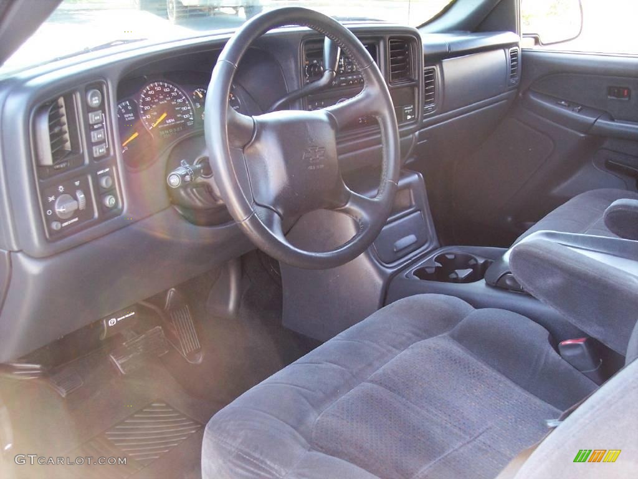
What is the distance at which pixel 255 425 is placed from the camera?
123cm

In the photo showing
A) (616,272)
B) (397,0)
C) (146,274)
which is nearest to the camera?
(616,272)

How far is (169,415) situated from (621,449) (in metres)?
1.56

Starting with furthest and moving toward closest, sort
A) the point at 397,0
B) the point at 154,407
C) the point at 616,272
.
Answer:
the point at 397,0
the point at 154,407
the point at 616,272

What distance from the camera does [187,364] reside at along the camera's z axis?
7.15 feet

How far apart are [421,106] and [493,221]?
3.21 feet

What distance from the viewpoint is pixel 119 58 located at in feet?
4.71

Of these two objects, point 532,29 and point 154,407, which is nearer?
point 154,407

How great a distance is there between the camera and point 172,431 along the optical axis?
197cm

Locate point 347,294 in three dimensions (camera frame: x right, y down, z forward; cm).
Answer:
(9, 18, 222)

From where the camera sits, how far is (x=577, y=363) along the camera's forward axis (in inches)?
57.5

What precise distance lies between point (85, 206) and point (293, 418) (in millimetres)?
604

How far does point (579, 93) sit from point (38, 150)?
235 cm

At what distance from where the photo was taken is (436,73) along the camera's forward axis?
2479 mm

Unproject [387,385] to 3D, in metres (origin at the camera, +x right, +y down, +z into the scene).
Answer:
(0.13, 0.28, 1.32)

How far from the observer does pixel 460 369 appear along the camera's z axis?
53.8 inches

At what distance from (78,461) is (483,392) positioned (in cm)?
112

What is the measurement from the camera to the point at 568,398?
1.33m

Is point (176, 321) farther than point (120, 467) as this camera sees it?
Yes

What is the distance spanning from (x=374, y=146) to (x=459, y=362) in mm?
977

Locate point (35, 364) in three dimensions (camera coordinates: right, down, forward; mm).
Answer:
(-727, 320, 1752)

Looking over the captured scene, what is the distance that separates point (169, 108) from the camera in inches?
63.2

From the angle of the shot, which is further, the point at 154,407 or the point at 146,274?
the point at 154,407
